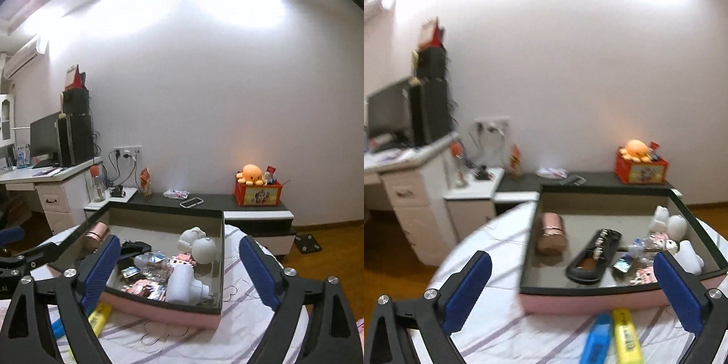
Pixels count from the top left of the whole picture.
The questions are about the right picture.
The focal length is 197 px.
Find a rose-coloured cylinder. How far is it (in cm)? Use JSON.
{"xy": [552, 237], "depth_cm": 26.9}
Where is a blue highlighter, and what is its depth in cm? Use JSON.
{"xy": [594, 352], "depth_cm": 15.0}
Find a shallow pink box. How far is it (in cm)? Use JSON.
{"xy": [591, 300], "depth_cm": 18.5}
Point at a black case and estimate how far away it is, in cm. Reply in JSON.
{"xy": [594, 257], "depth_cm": 22.3}
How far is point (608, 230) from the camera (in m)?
0.303
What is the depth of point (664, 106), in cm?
120.2
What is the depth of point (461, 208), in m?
0.976
